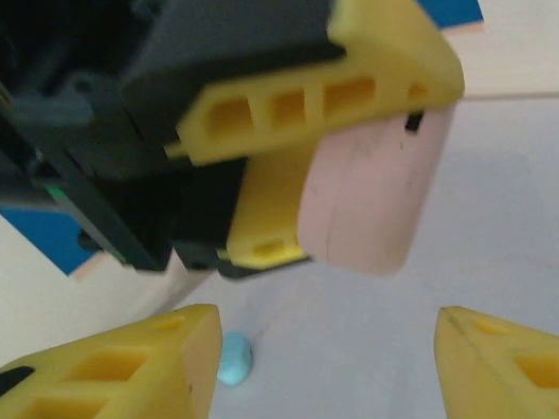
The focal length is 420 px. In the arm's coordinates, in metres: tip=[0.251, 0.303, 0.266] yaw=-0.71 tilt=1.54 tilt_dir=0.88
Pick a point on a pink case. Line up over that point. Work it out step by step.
Pink case: pixel (372, 169)
Spot straight below the gripper: (327, 326)
Offset right in the picture ≈ 0.023 m
Offset up in the picture ≈ 0.016 m
Picture right, in the arm's axes = (cos(yaw), sin(yaw)) = (cos(-0.71), sin(-0.71)) = (0.758, -0.652)
Picture up, in the arm's axes = (-sin(yaw), cos(yaw)) = (0.652, 0.758)
Move = offset right · picture right + offset up · picture up = 0.023 · (0.758, -0.652) + 0.016 · (0.652, 0.758) = (0.028, -0.003) m
Target = tip + move = (0.251, 0.303) + (0.028, -0.003) = (0.279, 0.300) m
Length of the move = √(0.028² + (-0.003)²) = 0.028 m
Lined up to begin with (within 0.02 m)? 0.028 ≥ 0.02, so no
